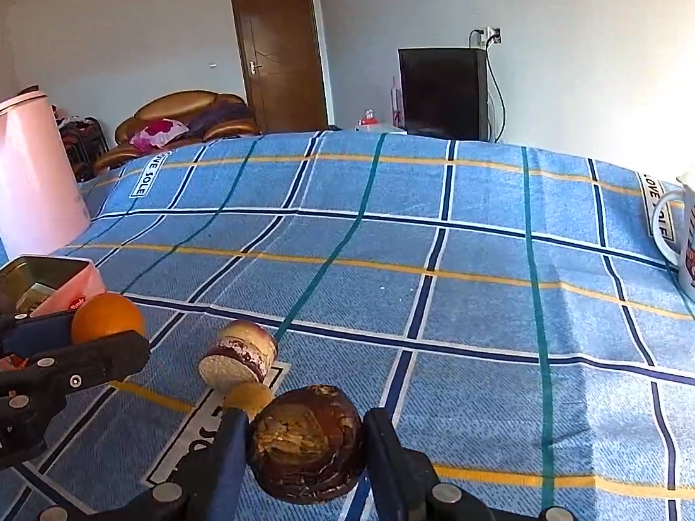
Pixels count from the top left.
Along the image's horizontal, which way should someone push the dark brown fruit at (306, 440) to move it toward the small orange at (103, 315), left or right? Answer: left
If the image is turned a quarter turn counterclockwise, does the dark brown fruit at (306, 440) end up lower or higher than the small orange at (103, 315)? Answer: higher
